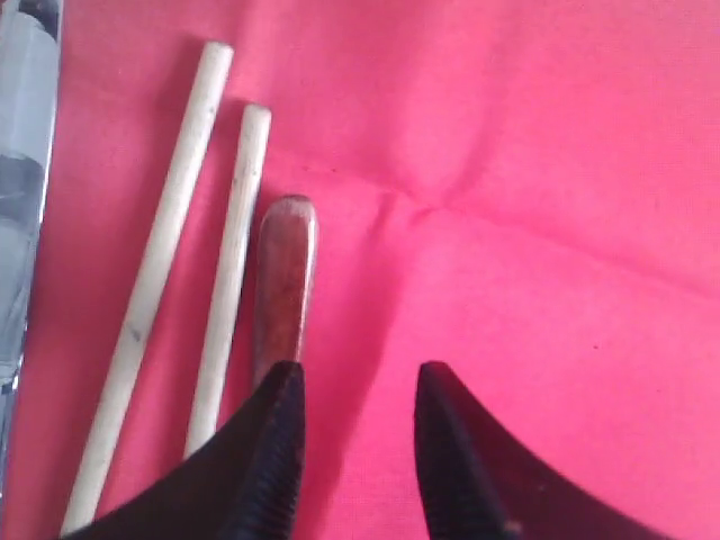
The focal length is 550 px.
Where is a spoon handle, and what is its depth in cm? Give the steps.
Location: (284, 281)
Edges: (255, 290), (309, 293)
Apparent span = √((309 − 255)² + (293 − 290)²) = 54 px
Physical span ≈ 1.4 cm
Depth = focal length × physical span ÷ apparent span = 550 × 1.4 ÷ 54 = 14.3 cm
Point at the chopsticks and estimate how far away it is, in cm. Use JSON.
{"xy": [231, 259], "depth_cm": 14.4}
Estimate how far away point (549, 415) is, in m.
0.166
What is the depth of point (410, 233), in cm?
15.4
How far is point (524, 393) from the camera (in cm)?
16.4
